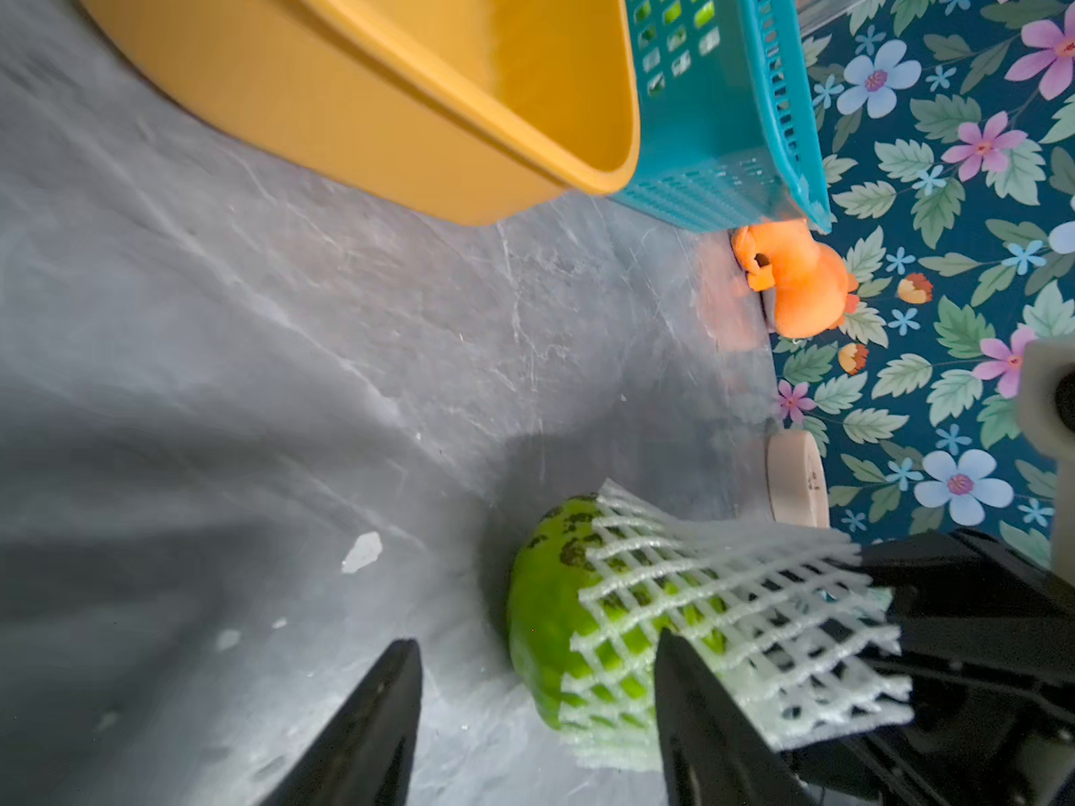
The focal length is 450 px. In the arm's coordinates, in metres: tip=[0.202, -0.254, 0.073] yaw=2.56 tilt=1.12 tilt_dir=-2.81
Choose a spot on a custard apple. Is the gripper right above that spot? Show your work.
Custard apple: at (541, 620)
Spot straight below the gripper: (379, 634)
Gap right in the image ≈ 0.038 m
Gap up in the image ≈ 0.002 m
Image right, in the arm's axes = (cos(yaw), sin(yaw)) = (cos(2.56), sin(2.56)) = (-0.836, 0.549)
Image up, in the arm's axes = (-sin(yaw), cos(yaw)) = (-0.549, -0.836)
Move = gap right × image right + gap up × image up = 0.038 × (-0.836, 0.549) + 0.002 × (-0.549, -0.836) = (-0.033, 0.019) m
Goal = tip + move = (0.202, -0.254) + (-0.033, 0.019) = (0.169, -0.235) m
Length of the move = √((-0.033)² + 0.019²) = 0.038 m
Lined up (within 0.02 m)? 0.038 ≥ 0.02, so no
